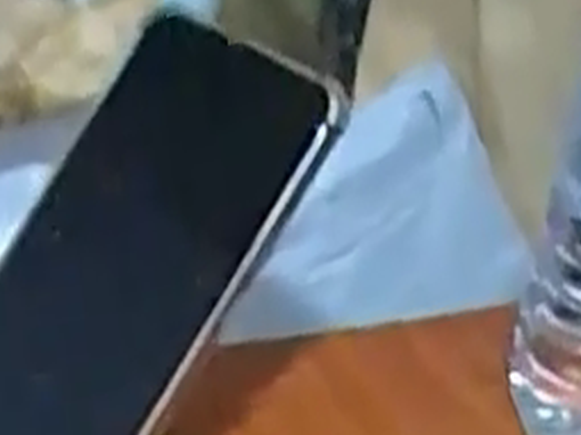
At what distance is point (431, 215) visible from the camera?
0.922 meters

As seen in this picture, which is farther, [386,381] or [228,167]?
[386,381]

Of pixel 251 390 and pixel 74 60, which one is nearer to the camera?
pixel 251 390

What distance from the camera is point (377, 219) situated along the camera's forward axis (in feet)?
2.906

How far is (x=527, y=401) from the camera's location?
1.866 ft

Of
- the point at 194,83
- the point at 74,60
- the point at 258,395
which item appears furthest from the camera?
the point at 74,60

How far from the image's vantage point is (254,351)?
0.598m

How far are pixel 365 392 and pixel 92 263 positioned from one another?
16.8 cm

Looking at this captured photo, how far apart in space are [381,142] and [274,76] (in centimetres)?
45.1

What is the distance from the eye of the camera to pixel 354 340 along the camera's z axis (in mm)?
606

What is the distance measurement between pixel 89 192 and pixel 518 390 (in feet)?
0.684

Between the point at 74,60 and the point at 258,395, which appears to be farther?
the point at 74,60

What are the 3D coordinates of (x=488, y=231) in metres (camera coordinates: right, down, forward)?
(0.135, 0.010, 0.961)

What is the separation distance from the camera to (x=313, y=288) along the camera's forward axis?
2.753 feet

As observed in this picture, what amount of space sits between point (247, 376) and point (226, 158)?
15.5cm

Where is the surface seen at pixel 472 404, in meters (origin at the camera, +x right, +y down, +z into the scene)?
(0.076, 0.078, 0.583)

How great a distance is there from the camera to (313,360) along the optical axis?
58.9cm

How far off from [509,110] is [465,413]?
688 mm

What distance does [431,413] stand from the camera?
57.3 cm

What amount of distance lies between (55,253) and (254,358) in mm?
163

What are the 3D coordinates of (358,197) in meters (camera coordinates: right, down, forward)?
(0.042, -0.013, 0.875)

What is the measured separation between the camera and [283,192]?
43.6 cm

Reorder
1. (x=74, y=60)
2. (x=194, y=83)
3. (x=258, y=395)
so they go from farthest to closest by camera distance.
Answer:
(x=74, y=60) > (x=258, y=395) > (x=194, y=83)
